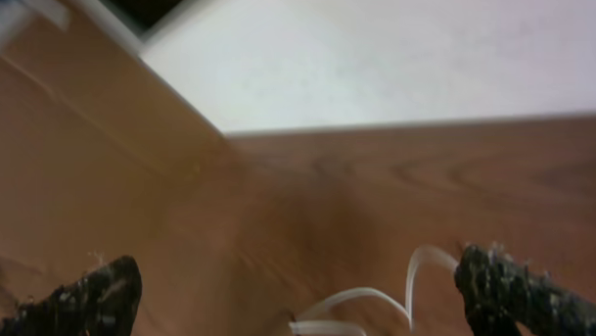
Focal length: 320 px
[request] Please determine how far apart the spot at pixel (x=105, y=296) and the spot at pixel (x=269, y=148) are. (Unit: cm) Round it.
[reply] 77 centimetres.
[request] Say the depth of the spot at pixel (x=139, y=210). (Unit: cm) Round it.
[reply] 94 centimetres.
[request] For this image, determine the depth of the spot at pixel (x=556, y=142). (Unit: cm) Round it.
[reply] 41 centimetres.
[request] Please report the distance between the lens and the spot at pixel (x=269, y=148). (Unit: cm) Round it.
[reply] 84 centimetres.
